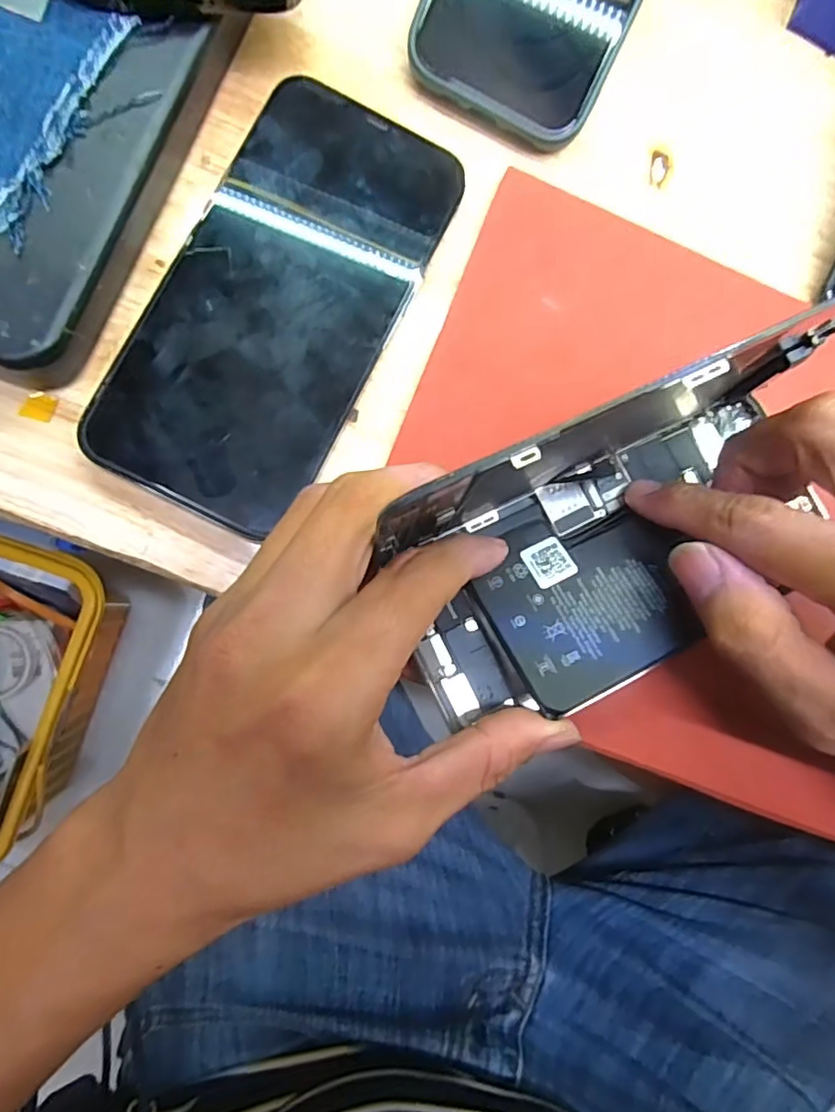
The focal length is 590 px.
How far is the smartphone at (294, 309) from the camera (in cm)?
20.7
